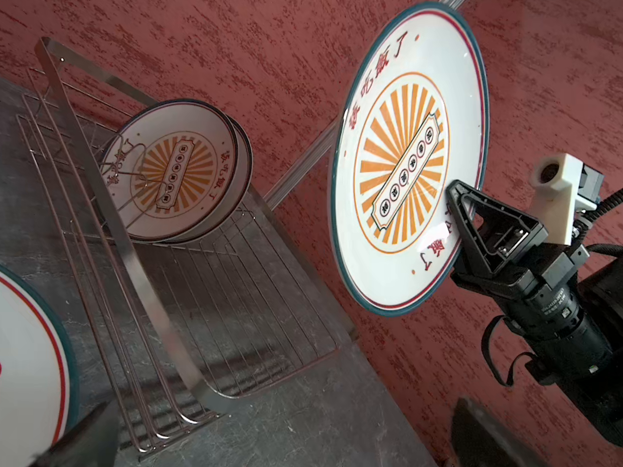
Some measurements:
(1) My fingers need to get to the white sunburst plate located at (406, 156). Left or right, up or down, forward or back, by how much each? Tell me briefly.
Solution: Should be 91 mm right, 21 mm up and 176 mm forward.
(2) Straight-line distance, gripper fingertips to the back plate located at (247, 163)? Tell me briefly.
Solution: Roughly 339 mm.
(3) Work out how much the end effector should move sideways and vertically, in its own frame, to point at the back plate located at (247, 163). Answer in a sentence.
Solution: To center the back plate located at (247, 163) on the tool axis, the gripper moves 41 mm left and 31 mm down.
